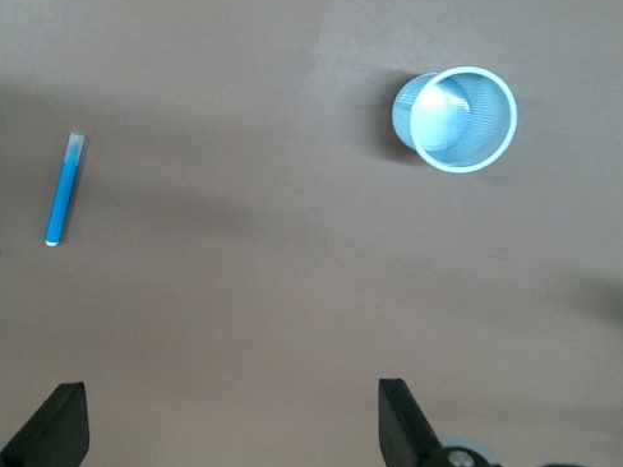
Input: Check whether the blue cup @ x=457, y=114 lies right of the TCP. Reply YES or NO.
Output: YES
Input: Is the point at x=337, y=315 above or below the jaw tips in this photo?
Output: above
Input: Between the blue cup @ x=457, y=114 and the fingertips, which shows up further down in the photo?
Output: the fingertips
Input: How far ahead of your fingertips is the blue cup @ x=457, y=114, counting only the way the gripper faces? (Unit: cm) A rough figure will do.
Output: 35
